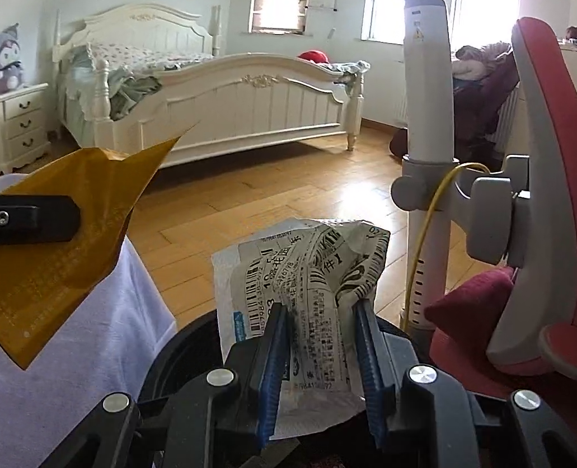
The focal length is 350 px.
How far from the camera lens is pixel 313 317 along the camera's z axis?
11.1 cm

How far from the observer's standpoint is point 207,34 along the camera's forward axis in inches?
129.08

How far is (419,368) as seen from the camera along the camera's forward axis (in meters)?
0.075

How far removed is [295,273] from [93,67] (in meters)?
3.034

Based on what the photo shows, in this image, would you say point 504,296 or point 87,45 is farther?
point 87,45

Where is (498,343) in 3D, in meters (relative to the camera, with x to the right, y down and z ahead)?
(0.226, 0.121, 0.312)

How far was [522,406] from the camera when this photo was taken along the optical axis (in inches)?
2.22

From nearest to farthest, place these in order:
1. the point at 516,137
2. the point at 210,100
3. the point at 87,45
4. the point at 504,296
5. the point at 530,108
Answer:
1. the point at 530,108
2. the point at 504,296
3. the point at 210,100
4. the point at 516,137
5. the point at 87,45

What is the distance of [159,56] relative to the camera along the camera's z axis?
285.5 centimetres

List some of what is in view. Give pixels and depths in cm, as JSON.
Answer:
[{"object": "crumpled white label wrapper", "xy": [313, 280], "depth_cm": 11.6}, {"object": "black trash bin", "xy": [184, 358], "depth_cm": 30.7}]

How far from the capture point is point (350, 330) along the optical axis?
0.107 m

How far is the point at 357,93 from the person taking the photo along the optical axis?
7.734 ft

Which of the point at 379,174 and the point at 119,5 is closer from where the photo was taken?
the point at 379,174

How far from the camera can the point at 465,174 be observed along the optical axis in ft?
1.432

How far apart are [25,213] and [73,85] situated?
8.049 ft

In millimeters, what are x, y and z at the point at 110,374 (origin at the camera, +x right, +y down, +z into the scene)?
(-98, 76, 158)

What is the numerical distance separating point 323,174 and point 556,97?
1.860m

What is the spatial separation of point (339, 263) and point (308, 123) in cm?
219.9
